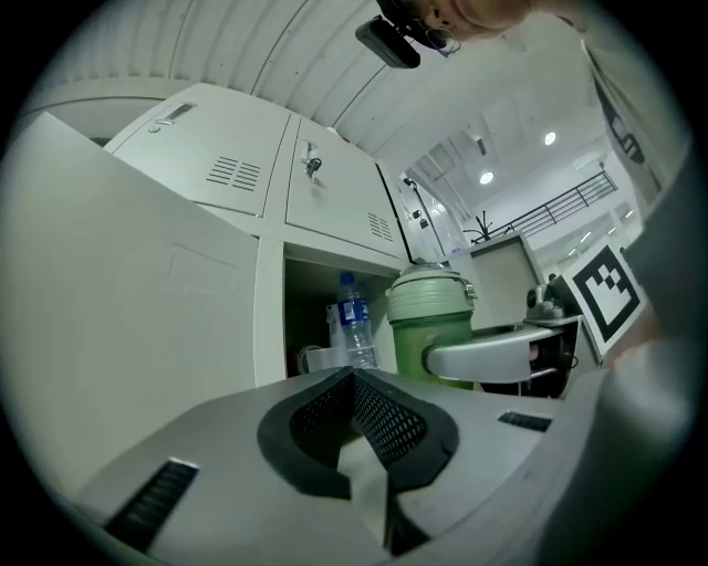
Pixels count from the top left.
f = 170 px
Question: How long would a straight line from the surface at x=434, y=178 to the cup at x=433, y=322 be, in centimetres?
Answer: I get 529.4 cm.

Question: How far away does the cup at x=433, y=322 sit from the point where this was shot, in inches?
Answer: Roughly 5.0 in from the viewpoint.

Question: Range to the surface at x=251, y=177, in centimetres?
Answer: That's 19.7 cm.

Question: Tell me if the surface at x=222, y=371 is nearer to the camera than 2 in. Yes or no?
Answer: No

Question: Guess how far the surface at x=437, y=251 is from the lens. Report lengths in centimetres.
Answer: I'd say 56.0 cm.

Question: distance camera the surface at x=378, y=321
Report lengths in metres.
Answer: Roughly 0.410 m.

